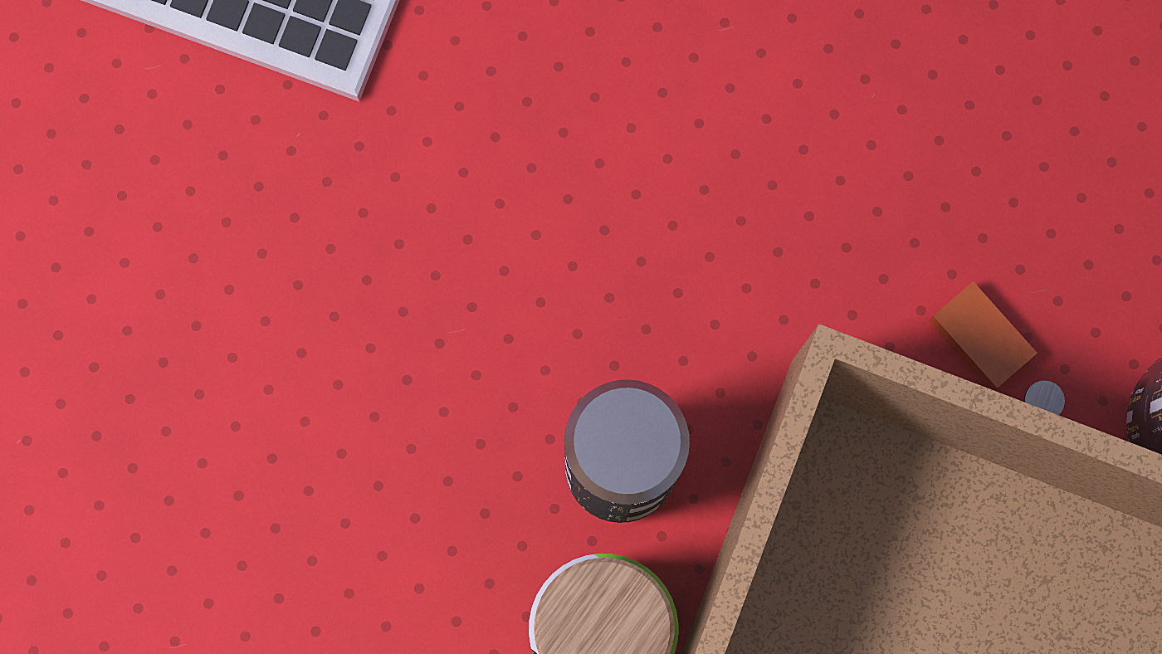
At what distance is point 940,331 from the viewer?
3.472ft

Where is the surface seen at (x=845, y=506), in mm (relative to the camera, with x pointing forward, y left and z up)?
(1048, -127, -86)

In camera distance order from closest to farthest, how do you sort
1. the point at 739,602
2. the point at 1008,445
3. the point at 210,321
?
the point at 739,602 < the point at 1008,445 < the point at 210,321

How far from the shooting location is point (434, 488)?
41.39 inches

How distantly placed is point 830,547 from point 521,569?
0.485ft

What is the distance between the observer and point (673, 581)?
3.429 feet

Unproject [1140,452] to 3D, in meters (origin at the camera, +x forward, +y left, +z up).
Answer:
(0.935, -0.239, -0.054)

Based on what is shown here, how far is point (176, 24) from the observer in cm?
107.1

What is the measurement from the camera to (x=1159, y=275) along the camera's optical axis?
1.068 metres

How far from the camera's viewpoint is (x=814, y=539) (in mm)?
1045

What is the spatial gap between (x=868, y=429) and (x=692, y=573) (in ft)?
0.360

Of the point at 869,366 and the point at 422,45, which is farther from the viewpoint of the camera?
the point at 422,45

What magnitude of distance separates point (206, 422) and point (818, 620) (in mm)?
309

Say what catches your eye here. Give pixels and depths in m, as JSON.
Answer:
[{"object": "can", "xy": [624, 450], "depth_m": 0.920}]

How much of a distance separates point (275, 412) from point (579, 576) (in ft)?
0.644

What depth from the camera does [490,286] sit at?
1.066 m

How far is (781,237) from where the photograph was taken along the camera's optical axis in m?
1.070

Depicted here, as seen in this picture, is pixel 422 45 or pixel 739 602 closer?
pixel 739 602
